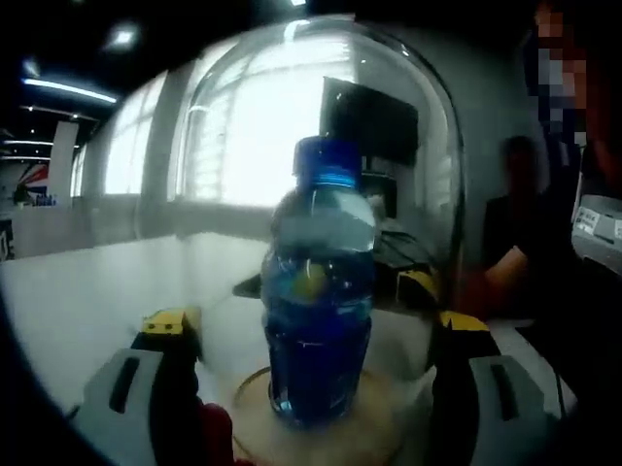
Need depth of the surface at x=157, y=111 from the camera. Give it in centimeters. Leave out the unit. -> 172.1
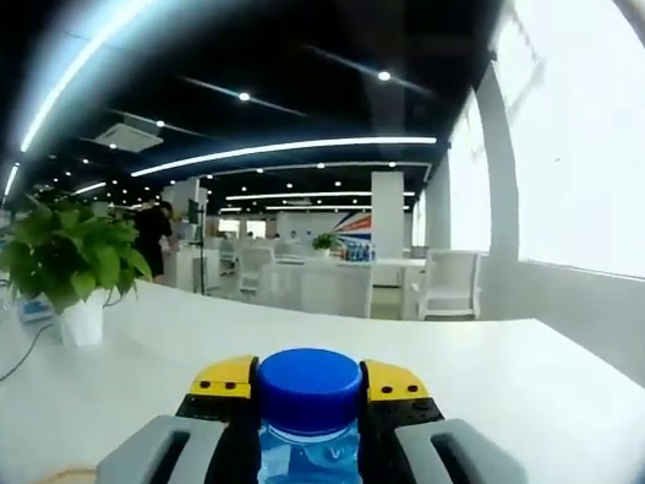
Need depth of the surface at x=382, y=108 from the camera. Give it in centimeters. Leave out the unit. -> 308.3
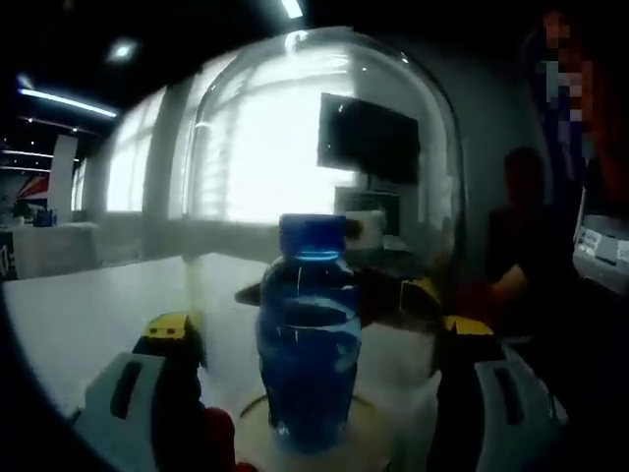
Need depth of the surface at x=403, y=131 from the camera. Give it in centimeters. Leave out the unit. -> 97.2
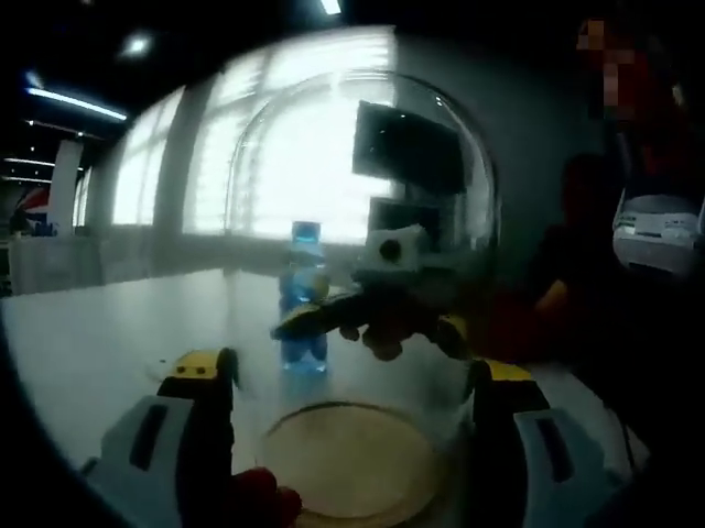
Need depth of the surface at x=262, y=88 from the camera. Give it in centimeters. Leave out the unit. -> 151.5
